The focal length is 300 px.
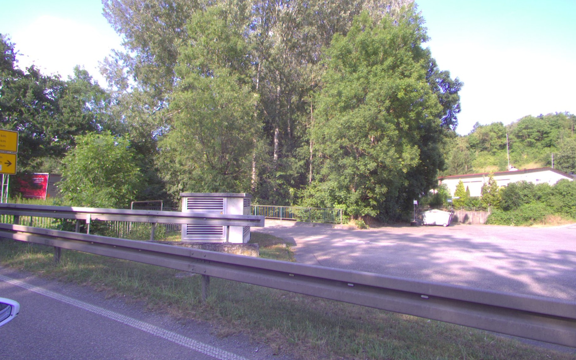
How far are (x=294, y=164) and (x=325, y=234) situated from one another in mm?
14474

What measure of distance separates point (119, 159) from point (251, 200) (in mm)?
7801

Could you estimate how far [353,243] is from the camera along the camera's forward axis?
44.8ft

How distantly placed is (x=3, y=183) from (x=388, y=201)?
94.0ft

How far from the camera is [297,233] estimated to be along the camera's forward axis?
55.9 ft

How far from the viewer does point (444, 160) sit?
24.7 meters

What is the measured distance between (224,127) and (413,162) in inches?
514

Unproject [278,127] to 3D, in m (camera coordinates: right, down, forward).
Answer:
(-0.94, -4.85, 28.90)

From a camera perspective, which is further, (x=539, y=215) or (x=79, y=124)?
(x=539, y=215)

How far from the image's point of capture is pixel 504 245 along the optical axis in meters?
13.9

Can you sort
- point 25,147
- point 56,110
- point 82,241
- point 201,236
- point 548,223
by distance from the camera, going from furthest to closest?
point 548,223, point 56,110, point 25,147, point 201,236, point 82,241

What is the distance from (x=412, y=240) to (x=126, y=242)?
41.7ft

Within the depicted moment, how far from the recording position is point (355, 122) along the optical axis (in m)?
18.9

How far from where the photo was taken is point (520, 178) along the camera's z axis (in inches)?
1830

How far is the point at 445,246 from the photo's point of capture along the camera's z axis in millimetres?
13343

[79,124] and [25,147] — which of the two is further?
[79,124]

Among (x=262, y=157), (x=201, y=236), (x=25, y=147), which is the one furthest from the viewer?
(x=25, y=147)

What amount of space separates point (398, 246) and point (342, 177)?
8121 millimetres

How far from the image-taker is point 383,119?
64.1 ft

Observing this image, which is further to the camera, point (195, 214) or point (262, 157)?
point (262, 157)

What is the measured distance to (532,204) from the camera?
1495 inches

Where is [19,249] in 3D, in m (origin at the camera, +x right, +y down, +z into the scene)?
(-6.21, 1.55, 6.91)

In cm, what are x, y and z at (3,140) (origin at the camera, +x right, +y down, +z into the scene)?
(-1358, -182, 1434)
